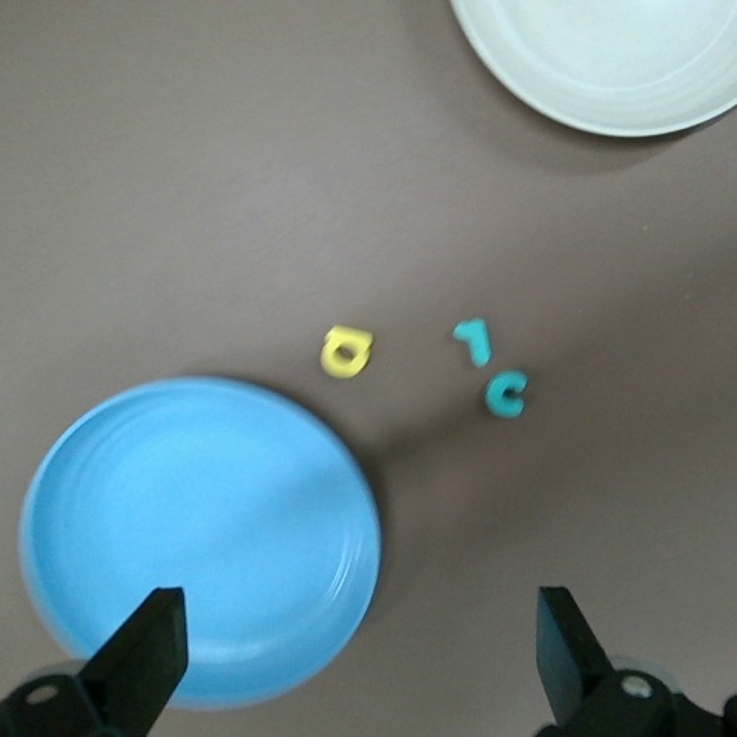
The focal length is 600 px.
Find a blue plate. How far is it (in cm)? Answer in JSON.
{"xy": [209, 487], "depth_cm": 34.6}
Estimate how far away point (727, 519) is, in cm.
37.1
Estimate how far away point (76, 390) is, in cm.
33.9
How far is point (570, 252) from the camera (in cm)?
33.7
